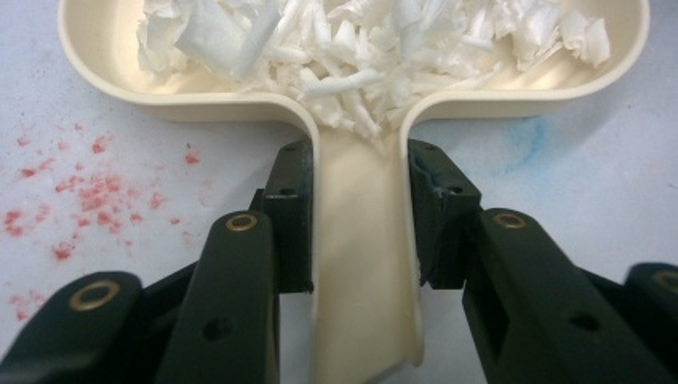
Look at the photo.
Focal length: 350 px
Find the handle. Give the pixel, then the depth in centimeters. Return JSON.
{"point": [363, 264], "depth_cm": 10.2}
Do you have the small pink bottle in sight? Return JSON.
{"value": false}
